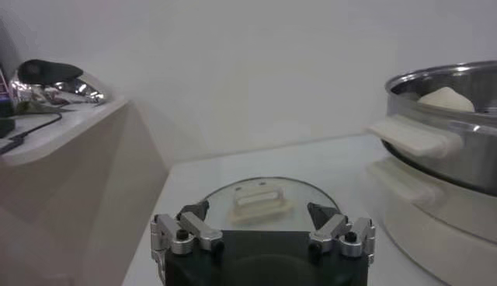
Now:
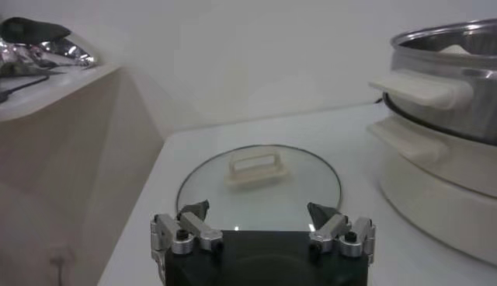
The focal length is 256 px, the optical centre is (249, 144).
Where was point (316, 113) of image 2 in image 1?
[317, 143]
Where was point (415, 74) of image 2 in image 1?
[408, 122]
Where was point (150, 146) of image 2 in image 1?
[154, 176]
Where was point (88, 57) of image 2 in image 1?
[98, 95]
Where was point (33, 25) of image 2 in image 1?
[48, 66]
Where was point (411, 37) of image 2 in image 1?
[405, 79]
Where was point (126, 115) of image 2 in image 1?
[132, 147]
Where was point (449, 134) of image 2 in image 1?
[444, 179]
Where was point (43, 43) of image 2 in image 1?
[57, 84]
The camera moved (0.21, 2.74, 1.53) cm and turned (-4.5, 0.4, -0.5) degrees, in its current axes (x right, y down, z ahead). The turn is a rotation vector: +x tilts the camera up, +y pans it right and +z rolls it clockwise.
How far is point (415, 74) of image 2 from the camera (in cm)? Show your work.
Match in image 1: (408, 122)
Lens distortion: small
Without the rotation = (408, 122) rotated by (4.5, -0.4, 0.5) degrees = (407, 103)
Disparity in y = 103 - 74 = 29 px
Pixels from centre = 103 - 144 = -41 px
Depth = (focal length * move down - pixels from centre * move ahead) / disparity = (256 * 2.74 - (-41) * 1.53) / 29 = (701.44 - (-62.73)) / 29 = 764.17 / 29 = 26.4 cm
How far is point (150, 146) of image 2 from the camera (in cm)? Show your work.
Match in image 1: (154, 176)
Lens distortion: small
Without the rotation = (154, 176) rotated by (4.5, -0.4, 0.5) degrees = (152, 155)
Disparity in y = 155 - 146 = 9 px, too small to triangulate
Depth by eye ~ 72.9 cm
